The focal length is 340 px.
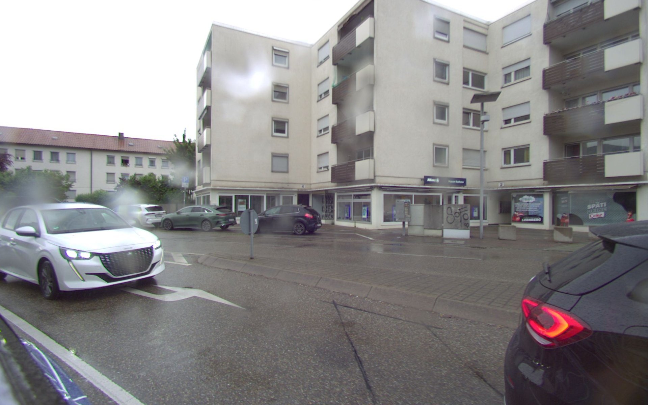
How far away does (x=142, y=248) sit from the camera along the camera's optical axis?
5.61 meters

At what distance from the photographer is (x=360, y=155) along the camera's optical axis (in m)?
25.1

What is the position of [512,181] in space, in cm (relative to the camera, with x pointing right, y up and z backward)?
(1315, 130, -2284)

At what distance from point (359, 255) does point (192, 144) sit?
3448 centimetres

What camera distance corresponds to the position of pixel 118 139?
55.4m

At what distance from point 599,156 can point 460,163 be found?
7.54 m

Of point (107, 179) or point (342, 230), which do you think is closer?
point (342, 230)

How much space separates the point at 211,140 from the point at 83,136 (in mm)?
41742

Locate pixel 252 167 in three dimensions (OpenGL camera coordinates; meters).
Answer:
(-5.11, 2.54, -25.84)

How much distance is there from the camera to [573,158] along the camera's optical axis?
21754 mm

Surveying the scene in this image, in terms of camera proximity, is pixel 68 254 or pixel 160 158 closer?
pixel 68 254

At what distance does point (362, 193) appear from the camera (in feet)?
69.1

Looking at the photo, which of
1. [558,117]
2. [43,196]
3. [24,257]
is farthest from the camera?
[43,196]

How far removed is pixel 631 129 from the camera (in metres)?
18.4

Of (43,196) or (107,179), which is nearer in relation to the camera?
(43,196)

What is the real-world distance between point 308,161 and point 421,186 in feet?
33.4

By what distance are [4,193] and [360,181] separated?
3370 cm

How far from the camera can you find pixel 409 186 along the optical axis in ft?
67.6

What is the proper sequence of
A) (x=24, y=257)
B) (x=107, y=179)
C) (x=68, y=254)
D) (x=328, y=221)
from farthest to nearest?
(x=107, y=179), (x=328, y=221), (x=24, y=257), (x=68, y=254)

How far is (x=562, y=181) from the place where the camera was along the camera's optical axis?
20149mm

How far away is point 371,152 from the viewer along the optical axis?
75.7 ft

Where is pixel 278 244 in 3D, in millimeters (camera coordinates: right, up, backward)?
(-1530, -1618, -12845)

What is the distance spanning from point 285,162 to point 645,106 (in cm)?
2159
